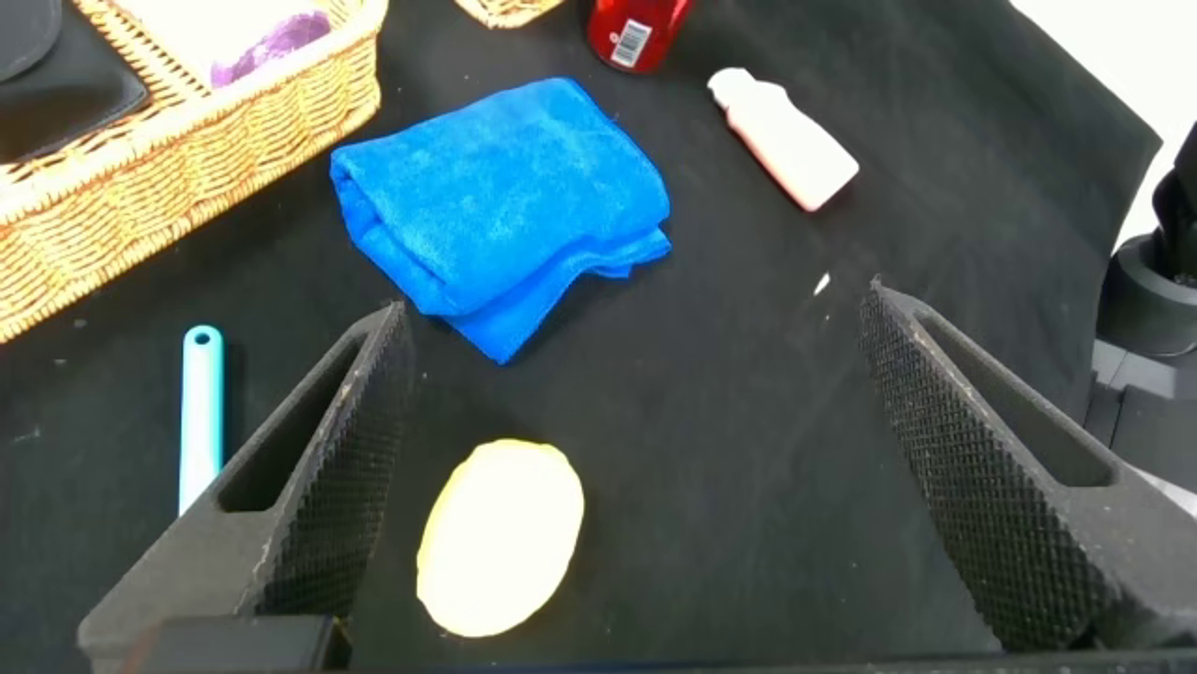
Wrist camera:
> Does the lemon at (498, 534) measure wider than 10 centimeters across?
No.
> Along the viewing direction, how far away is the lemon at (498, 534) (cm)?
The z-distance from the camera to the lemon at (498, 534) is 23.2 centimeters.
